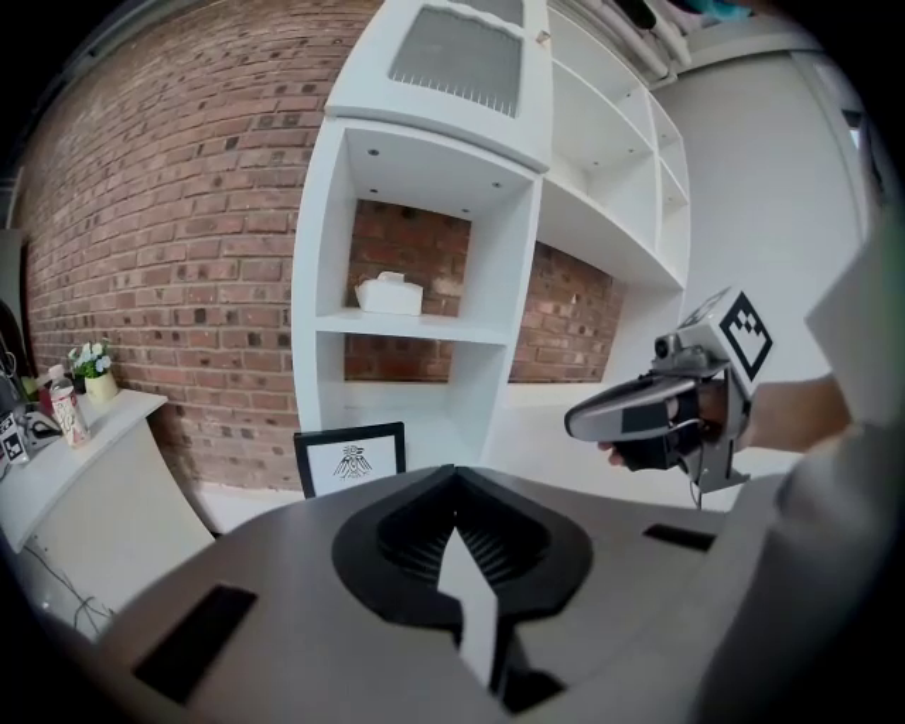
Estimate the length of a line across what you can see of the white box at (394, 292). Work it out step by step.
Real size ≈ 11.6 cm
Opposite edges: (355, 290), (421, 295)
Size in pixels = √((421 - 355)² + (295 - 290)²) = 66 px
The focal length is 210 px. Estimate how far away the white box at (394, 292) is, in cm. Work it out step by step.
Distance from the camera = focal length · real size / size in pixels = 210 · 11.6 / 66 = 36.9 cm
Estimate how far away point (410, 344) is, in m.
0.589
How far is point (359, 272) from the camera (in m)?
0.487
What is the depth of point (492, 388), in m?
0.344
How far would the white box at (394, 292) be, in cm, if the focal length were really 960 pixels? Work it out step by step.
Distance from the camera = focal length · real size / size in pixels = 960 · 11.6 / 66 = 168.7 cm
